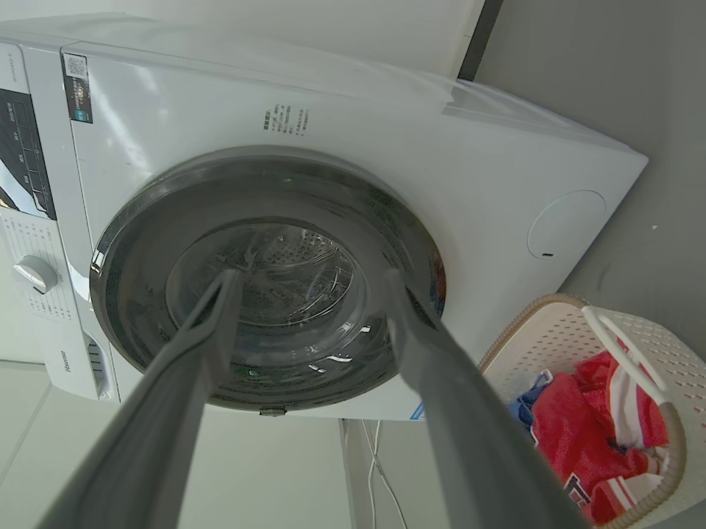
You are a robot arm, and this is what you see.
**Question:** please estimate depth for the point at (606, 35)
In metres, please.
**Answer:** approximately 0.611 m

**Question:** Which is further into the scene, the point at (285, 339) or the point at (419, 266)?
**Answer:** the point at (285, 339)

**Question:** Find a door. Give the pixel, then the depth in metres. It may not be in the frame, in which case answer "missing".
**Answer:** (280, 293), 0.587 m

